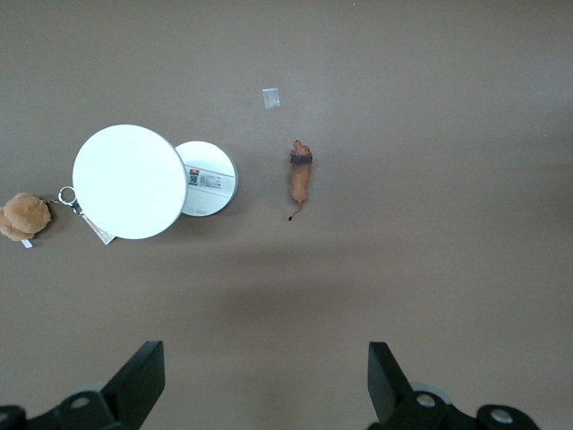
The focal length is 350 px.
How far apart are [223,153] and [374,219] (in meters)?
0.273

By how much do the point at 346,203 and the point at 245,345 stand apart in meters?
0.308

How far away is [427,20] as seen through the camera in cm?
54.7

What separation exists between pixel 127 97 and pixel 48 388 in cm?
53.4

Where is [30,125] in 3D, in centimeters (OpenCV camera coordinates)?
(-41.7, -15.0, 55.5)

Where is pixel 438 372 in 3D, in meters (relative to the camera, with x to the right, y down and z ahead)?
(0.274, 0.282, 0.635)

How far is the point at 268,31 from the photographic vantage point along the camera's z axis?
0.544 m

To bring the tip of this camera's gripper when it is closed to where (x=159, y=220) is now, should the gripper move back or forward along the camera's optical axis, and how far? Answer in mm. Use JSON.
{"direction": "forward", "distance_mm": 197}

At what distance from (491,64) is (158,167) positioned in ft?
1.790

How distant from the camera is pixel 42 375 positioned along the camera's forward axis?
0.616 metres

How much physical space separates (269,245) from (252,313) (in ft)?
0.413

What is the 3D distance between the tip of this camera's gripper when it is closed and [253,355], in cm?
49.5

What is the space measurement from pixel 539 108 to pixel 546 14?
144 mm

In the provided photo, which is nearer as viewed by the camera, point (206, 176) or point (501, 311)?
point (206, 176)

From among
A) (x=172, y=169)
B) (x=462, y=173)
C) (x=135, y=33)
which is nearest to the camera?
(x=172, y=169)

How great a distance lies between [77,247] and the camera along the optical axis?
585 mm

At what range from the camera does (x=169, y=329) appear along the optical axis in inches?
24.03

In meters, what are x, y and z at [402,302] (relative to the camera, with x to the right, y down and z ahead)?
(0.201, 0.148, 0.614)

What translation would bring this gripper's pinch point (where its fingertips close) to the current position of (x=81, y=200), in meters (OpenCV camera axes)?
(-0.206, -0.082, 0.193)

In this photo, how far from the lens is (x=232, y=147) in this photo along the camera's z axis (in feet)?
1.867

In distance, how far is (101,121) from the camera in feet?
1.827

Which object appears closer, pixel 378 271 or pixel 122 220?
pixel 122 220

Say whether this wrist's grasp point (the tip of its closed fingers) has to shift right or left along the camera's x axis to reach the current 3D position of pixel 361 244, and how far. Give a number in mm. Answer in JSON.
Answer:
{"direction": "right", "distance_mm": 134}

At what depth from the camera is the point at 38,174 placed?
0.566 m

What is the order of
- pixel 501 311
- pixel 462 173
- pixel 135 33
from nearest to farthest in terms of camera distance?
1. pixel 135 33
2. pixel 462 173
3. pixel 501 311

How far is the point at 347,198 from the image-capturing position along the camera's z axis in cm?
58.6

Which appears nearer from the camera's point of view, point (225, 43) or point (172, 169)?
point (172, 169)
